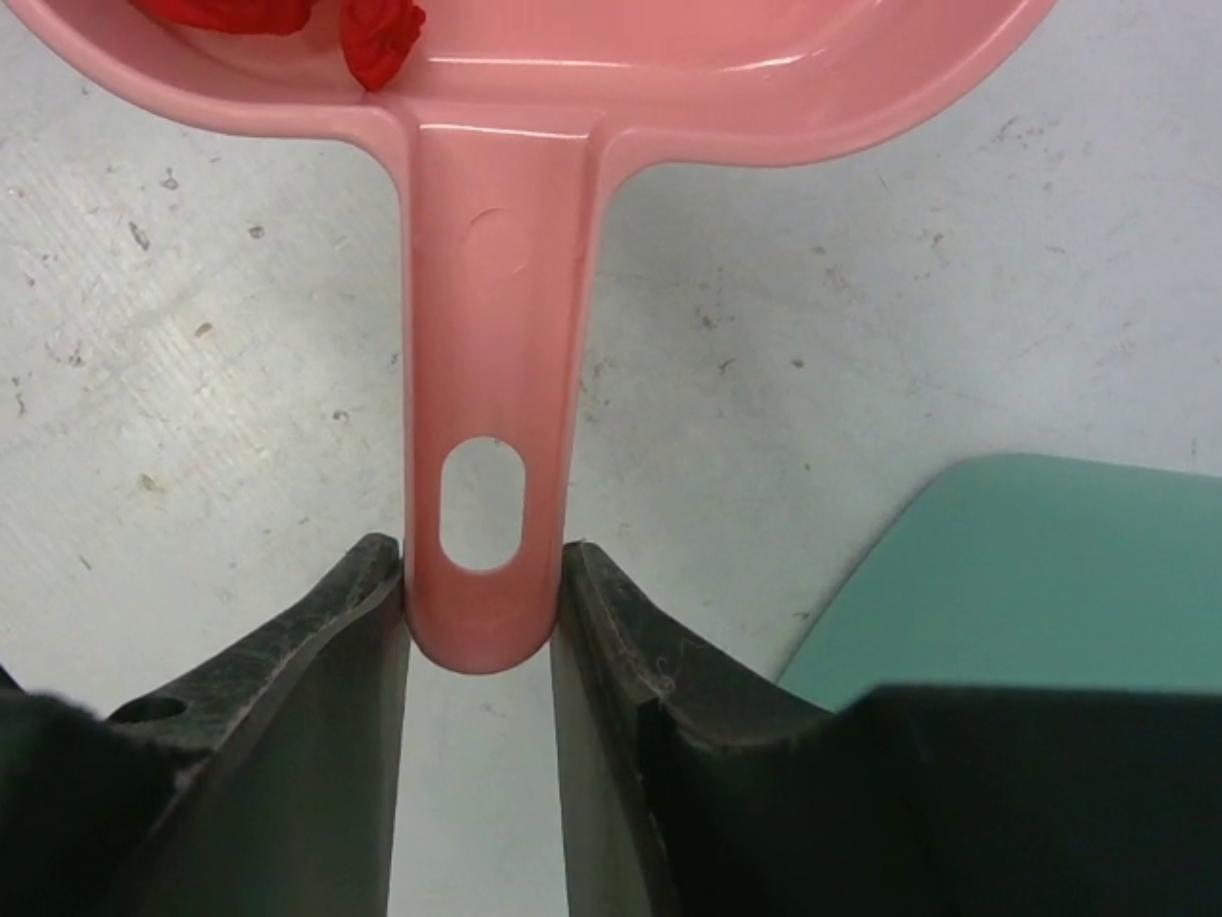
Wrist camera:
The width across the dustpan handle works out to 2.4 centimetres.
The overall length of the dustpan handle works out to 8.3 centimetres.
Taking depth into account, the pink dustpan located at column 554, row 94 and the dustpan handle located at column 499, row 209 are 2.3 centimetres apart.
